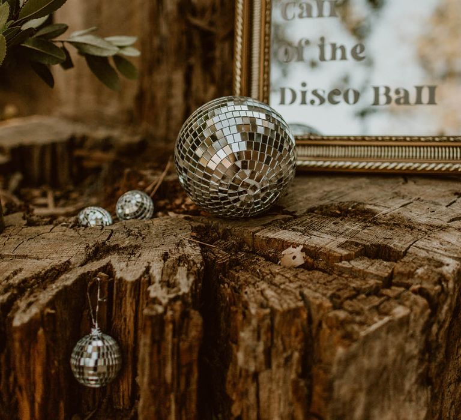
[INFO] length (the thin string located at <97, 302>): 0.039m
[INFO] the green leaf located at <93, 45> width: 0.019m
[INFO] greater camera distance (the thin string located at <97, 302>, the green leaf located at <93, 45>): the green leaf
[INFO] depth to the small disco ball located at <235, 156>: 0.561m
